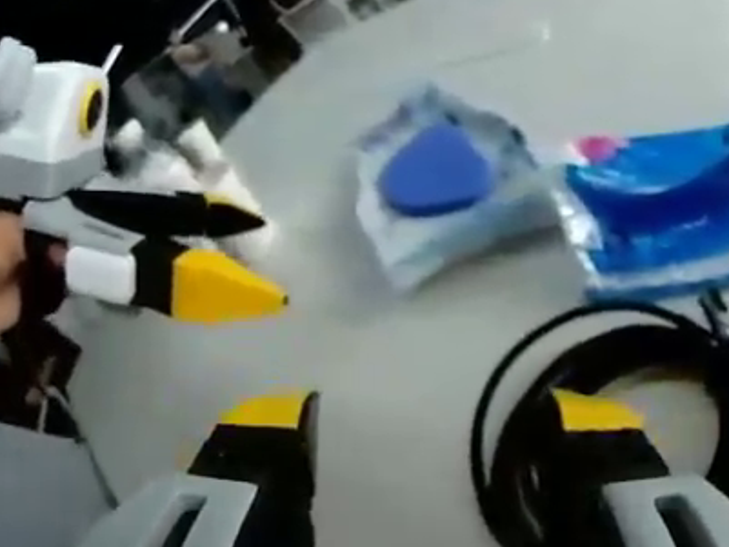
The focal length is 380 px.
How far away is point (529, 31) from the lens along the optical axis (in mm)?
358

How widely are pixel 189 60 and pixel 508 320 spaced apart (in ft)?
15.347

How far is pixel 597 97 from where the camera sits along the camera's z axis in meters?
0.231

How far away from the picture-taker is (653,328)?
0.119 m

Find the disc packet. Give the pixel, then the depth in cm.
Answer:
(435, 175), 26.0 cm

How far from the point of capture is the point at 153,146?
0.342 m

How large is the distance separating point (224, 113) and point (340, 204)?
430.4cm

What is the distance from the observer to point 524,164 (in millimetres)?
220

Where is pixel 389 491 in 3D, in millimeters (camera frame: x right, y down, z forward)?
(8, 103, 160)

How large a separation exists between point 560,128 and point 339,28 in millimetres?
2695

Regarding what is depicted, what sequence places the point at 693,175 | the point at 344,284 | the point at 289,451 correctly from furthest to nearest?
the point at 344,284
the point at 693,175
the point at 289,451

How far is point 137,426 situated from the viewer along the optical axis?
319 millimetres

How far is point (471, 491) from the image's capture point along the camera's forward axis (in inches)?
5.48

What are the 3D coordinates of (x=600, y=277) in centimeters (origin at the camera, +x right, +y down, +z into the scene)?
(10.5, 0.4, 14.9)

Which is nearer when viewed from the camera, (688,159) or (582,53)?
(688,159)

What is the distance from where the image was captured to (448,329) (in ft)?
0.641

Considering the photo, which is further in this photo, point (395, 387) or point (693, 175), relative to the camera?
point (395, 387)

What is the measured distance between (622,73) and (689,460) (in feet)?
0.944
